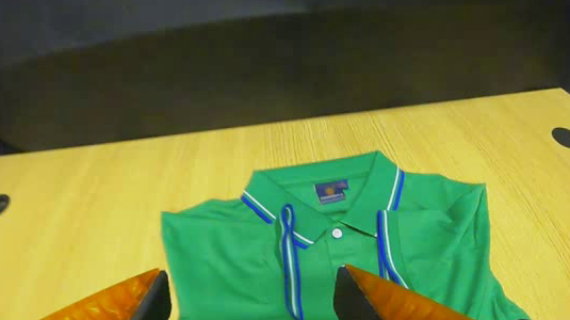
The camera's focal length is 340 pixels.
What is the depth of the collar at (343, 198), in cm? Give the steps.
Real size ≈ 14.1 cm
Edge pixels: (256, 213), (400, 189)
Size in the image = √((400 − 256)² + (213 − 189)²) = 146 px
Distance from the camera = focal length × real size / size in the image = 340 × 14.1 / 146 = 32.8 cm
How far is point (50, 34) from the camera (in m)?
0.358
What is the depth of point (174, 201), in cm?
35.3
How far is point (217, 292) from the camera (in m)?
0.252
